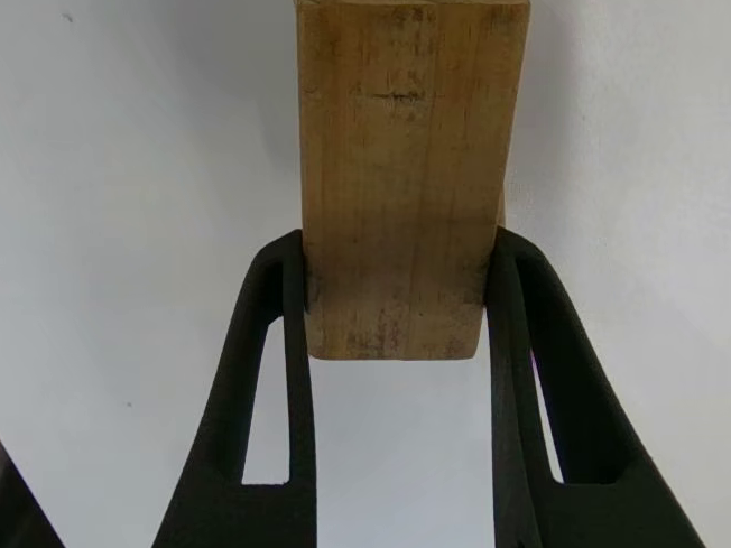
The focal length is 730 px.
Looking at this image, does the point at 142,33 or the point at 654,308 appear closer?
the point at 142,33

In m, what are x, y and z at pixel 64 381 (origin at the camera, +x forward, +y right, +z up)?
(0.214, -0.092, -0.033)

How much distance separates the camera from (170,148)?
0.18 meters

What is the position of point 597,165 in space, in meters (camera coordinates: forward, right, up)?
(0.197, 0.061, 0.029)

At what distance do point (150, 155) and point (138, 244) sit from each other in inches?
1.05

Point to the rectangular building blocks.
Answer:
[404, 170]

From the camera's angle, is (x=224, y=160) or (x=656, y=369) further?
(x=656, y=369)

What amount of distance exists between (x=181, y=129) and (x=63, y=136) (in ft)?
0.10

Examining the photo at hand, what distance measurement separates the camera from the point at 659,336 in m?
0.23

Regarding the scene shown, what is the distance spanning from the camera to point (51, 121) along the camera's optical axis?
17.3 cm

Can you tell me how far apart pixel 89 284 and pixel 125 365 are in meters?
0.03

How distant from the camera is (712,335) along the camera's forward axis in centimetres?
23.4

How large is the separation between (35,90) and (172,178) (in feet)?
0.12

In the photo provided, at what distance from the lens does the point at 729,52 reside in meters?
0.18

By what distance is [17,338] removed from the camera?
20.6 centimetres

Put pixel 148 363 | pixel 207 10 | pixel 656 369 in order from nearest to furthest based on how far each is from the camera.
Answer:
1. pixel 207 10
2. pixel 148 363
3. pixel 656 369

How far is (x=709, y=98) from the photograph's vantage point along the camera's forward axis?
189 mm

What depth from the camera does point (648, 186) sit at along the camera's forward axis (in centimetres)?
20.2
